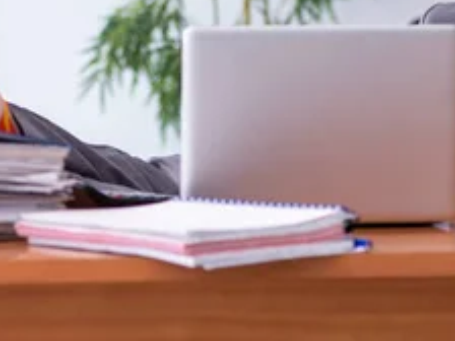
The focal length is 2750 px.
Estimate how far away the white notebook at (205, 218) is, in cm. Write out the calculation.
Edges: (17, 220), (350, 220)
Actual size ≈ 34.7 cm
Apparent size = 350 - 17 = 333 px
Distance from the camera = focal length × actual size / apparent size = 2750 × 34.7 / 333 = 286.6 cm
